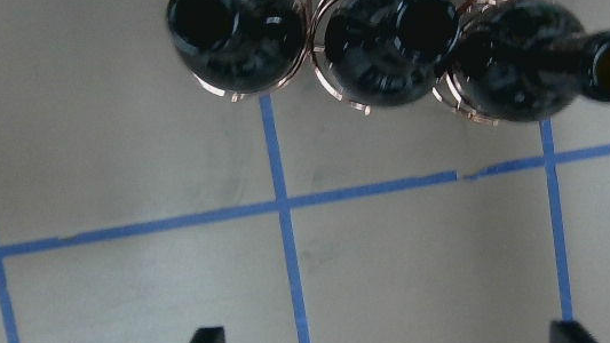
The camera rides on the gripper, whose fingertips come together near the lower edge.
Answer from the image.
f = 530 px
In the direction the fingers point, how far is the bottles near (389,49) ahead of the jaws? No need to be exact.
76mm more.

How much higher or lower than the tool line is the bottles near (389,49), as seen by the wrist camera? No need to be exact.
It's 91mm up.

